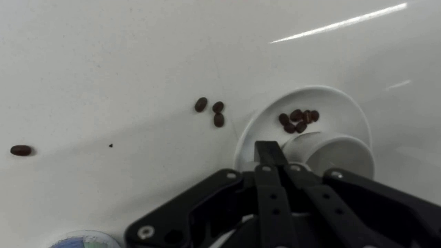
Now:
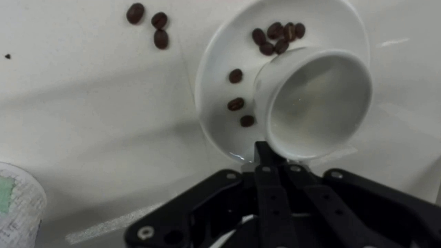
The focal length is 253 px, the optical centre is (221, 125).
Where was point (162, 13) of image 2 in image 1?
[220, 102]
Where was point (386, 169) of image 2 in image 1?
hidden
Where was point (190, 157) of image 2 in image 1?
hidden
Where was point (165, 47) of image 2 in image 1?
[222, 125]
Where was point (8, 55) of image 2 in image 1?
[111, 145]
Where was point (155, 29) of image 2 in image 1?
[214, 113]
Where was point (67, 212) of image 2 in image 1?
out of view
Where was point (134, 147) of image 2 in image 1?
hidden
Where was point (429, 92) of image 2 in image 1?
[437, 135]
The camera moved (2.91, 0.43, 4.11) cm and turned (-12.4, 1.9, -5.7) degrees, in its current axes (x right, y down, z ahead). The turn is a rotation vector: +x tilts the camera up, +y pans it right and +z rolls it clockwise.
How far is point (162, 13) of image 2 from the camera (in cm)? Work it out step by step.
In image 1: (220, 102)
Lens distortion: small
Corrected for the turn = (220, 102) rotated by (12.4, -1.9, 5.7) degrees = (217, 44)
Parallax in x = 217 − 162 = 55 px
Pixels from centre = 217 − 221 = -4 px
Depth = (focal length × move right − pixels from centre × move ahead) ÷ parallax = (253 × 2.91 − (-4) × 4.11) ÷ 55 = (736.23 − (-16.44)) ÷ 55 = 752.67 ÷ 55 = 13.7 cm
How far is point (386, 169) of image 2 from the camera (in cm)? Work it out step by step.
In image 1: hidden, so can't triangulate
Estimated depth ≈ 26.3 cm
